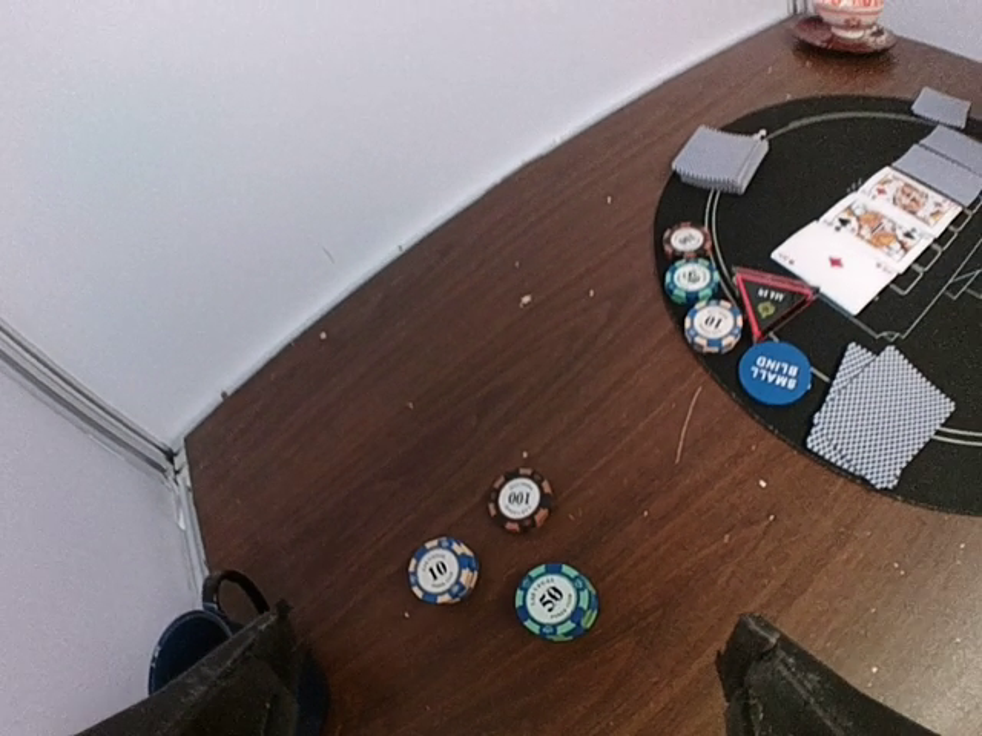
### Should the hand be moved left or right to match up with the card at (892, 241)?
right

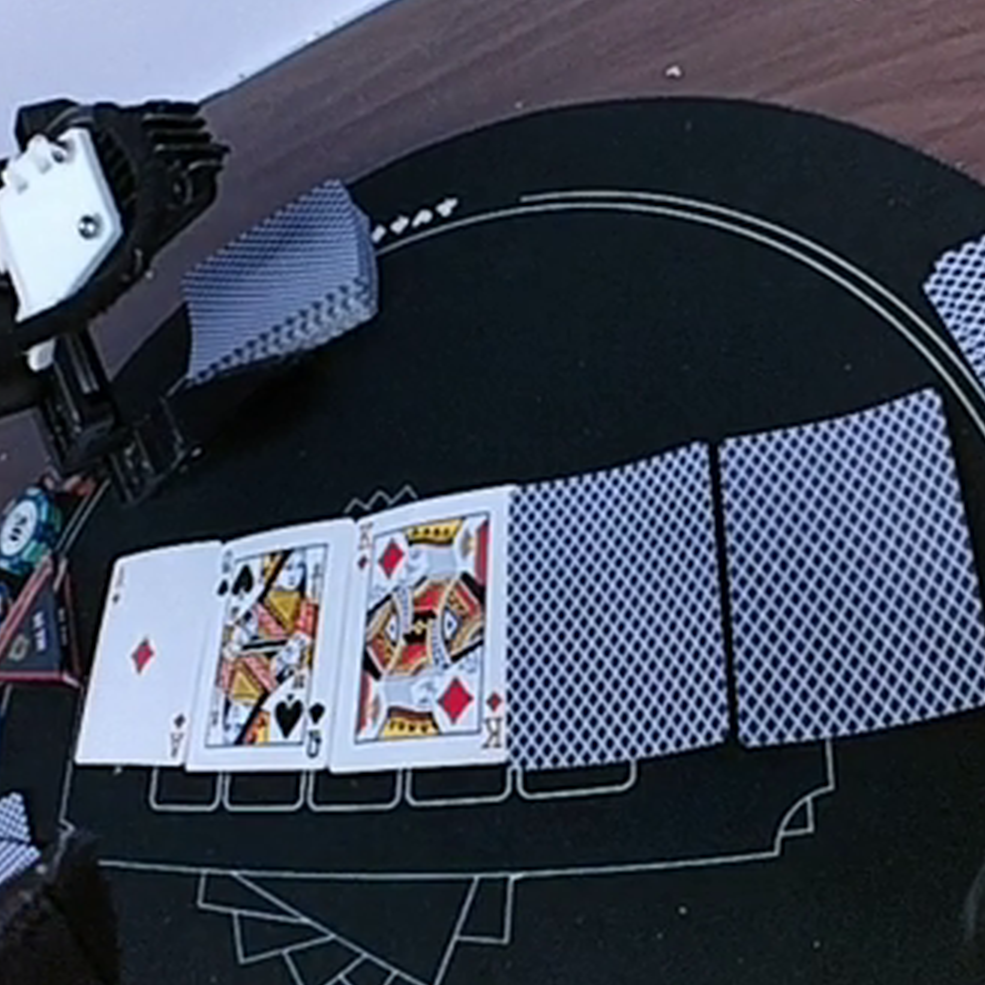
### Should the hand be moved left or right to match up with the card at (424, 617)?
left

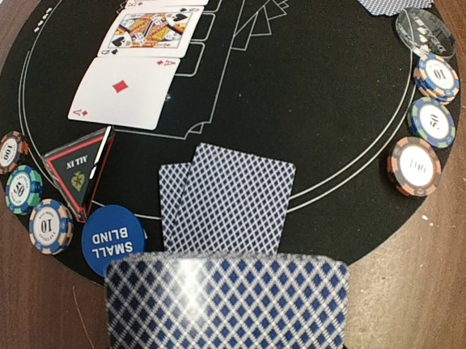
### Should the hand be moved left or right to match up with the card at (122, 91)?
left

